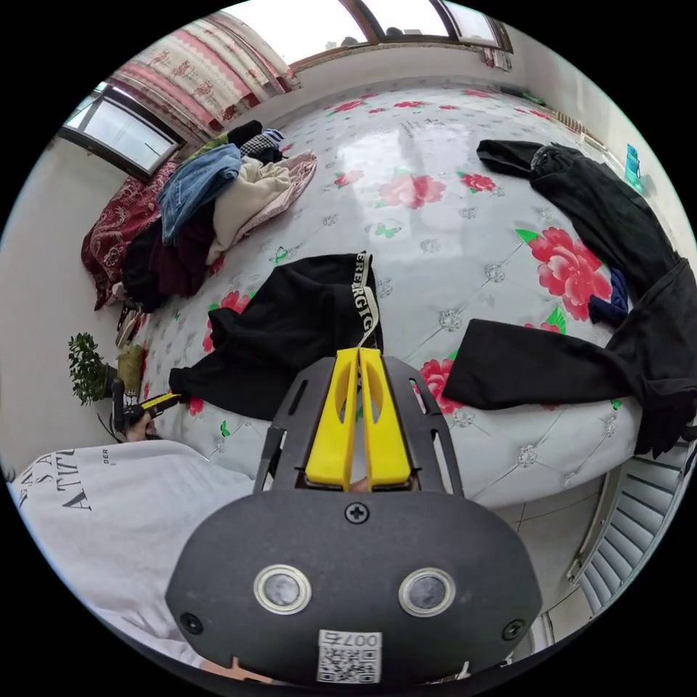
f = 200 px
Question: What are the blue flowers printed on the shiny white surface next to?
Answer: The large flowers are red, not blue.

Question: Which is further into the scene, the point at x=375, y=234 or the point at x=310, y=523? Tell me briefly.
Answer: The point at x=375, y=234, I'd say.

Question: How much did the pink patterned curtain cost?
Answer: The photo doesn't show what the curtain cost, so I can't tell.

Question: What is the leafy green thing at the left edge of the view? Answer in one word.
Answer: Plant

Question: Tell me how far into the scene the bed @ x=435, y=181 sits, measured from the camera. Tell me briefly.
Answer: Looks like 38.8 cm.

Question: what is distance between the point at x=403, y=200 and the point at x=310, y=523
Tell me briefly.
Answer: Straight line: 57.5 cm.

